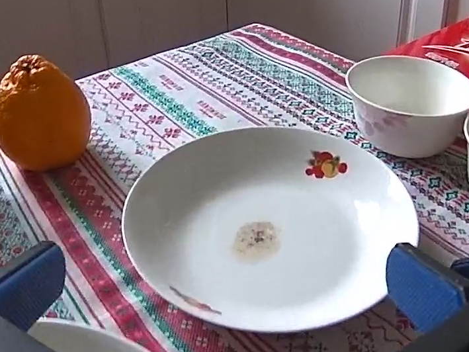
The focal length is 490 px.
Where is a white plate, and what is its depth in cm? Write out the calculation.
Pixel: (263, 229)
Edges: (122, 229), (418, 229)
Apparent size = 418 − 122 = 296 px
Real size ≈ 18.0 cm
Depth = focal length × real size / apparent size = 490 × 18.0 / 296 = 29.8 cm
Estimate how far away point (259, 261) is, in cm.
30.6
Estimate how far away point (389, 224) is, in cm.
30.1
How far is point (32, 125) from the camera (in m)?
0.355
